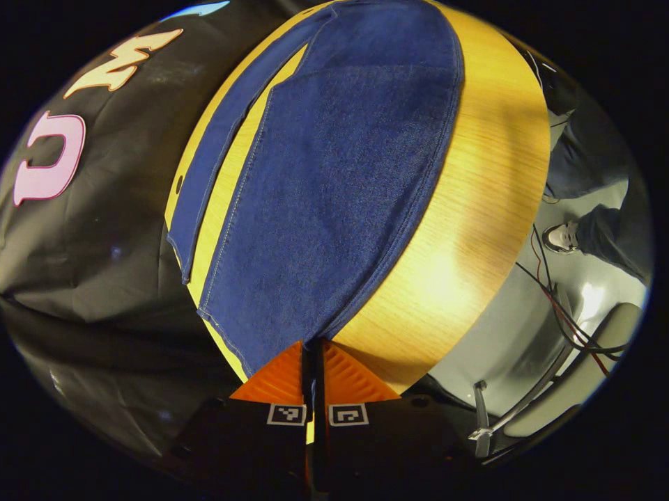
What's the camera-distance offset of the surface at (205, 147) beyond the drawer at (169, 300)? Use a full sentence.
I don't see the drawer anywhere in the frame.

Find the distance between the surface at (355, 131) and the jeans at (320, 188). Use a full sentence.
Measured in 3D, the distance from the surface at (355, 131) to the jeans at (320, 188) is 5.0 centimeters.

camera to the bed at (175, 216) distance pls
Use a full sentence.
There isn't a bed in this view.

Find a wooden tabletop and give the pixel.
(479, 209)

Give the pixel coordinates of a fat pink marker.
I can't spot any fat pink marker.

